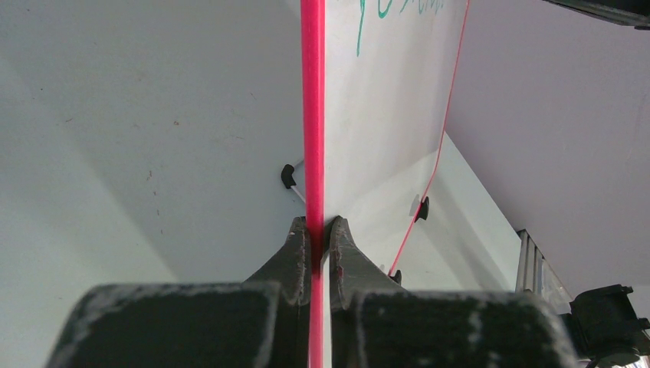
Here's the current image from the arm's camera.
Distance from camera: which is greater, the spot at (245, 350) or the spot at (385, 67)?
The spot at (385, 67) is the more distant one.
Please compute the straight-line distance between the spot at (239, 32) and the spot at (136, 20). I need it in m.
approx 0.127 m
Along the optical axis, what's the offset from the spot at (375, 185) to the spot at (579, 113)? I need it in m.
Around 0.450 m, I think.
